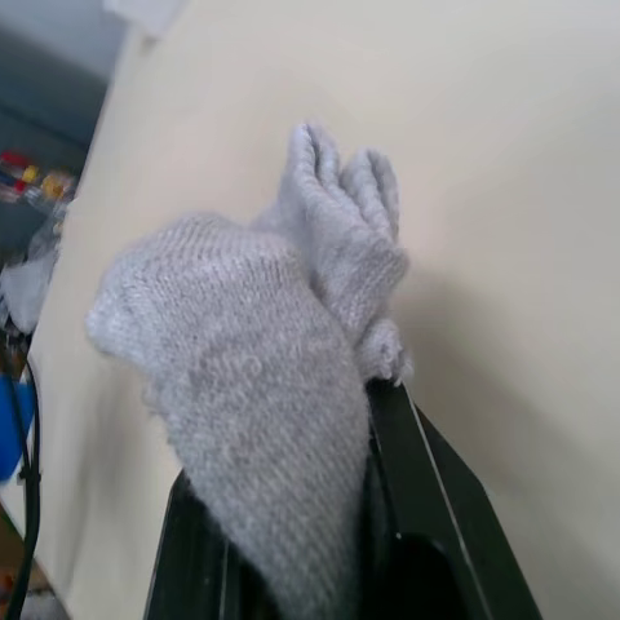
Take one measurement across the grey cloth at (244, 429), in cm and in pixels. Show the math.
Actual size ≈ 2.5 cm
Endpoints: (185, 470), (352, 358)
Size in the image = √((352 - 185)² + (470 - 358)²) = 201 px
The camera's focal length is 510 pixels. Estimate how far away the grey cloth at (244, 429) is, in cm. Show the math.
Distance = focal length · actual size / size in the image = 510 · 2.5 / 201 = 6.3 cm
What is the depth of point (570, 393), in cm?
9.7
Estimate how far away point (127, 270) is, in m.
0.070
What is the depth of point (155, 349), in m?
0.062
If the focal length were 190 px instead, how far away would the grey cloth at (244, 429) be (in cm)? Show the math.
Distance = focal length · actual size / size in the image = 190 · 2.5 / 201 = 2.4 cm
